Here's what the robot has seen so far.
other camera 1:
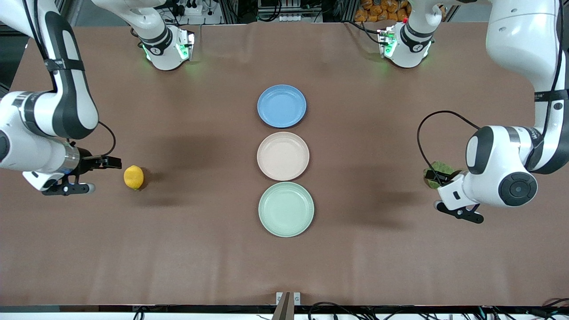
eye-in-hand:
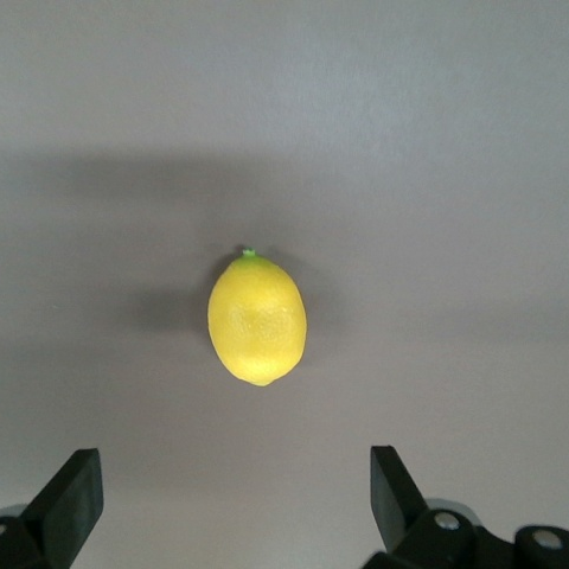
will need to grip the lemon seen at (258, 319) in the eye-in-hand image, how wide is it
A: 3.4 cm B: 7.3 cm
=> B
